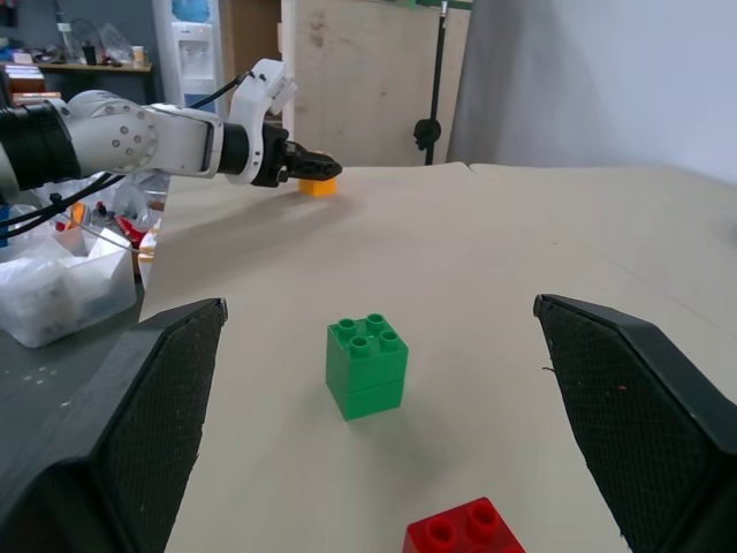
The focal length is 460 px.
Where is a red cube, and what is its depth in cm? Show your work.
Position in the image: (469, 529)
Endpoints: (409, 525), (506, 525)
Apparent size = 506 - 409 = 97 px
Real size ~ 3.3 cm
Distance = focal length * real size / apparent size = 460 * 3.3 / 97 = 15.6 cm
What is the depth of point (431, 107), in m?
1.13
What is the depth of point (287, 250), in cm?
41.3
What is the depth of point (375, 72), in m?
1.06
